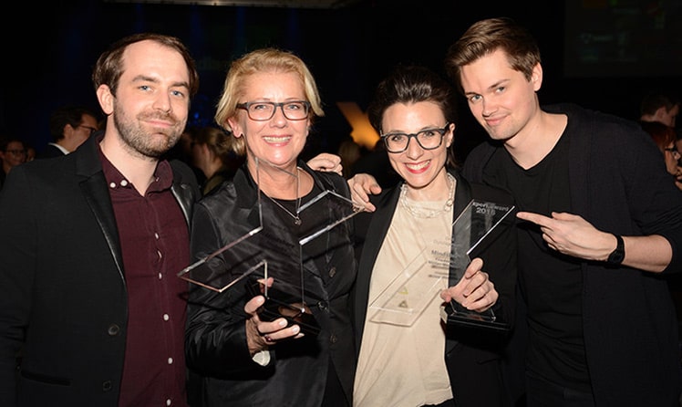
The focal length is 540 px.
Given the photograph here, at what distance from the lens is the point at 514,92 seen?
2.35 metres

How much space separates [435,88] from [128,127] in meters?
1.25

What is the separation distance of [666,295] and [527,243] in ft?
2.09

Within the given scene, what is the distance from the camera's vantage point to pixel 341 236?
7.06ft

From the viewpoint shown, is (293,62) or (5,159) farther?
(5,159)

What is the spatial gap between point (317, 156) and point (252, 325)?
102cm

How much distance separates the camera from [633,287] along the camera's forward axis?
2.24 meters

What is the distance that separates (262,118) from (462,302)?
40.9 inches

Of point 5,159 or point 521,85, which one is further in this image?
point 5,159

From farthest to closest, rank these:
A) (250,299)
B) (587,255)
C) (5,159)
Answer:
(5,159) > (587,255) > (250,299)

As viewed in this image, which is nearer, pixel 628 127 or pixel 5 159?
pixel 628 127

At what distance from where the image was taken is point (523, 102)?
7.70ft

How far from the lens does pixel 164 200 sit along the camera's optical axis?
2182 millimetres

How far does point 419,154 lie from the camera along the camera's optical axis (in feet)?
7.38

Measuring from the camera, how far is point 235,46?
44.4ft

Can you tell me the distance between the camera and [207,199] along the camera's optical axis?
2.12 m

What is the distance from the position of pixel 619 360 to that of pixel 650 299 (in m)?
0.30

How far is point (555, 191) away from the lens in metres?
2.32

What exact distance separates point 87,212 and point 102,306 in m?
0.33

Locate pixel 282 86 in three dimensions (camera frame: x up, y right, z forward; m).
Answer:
(0.47, -0.24, 2.18)

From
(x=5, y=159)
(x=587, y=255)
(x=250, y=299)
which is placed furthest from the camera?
(x=5, y=159)

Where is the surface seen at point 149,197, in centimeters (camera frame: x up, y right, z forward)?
(2, -75, 213)

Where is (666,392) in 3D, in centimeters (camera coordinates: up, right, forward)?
(-79, 135, 227)
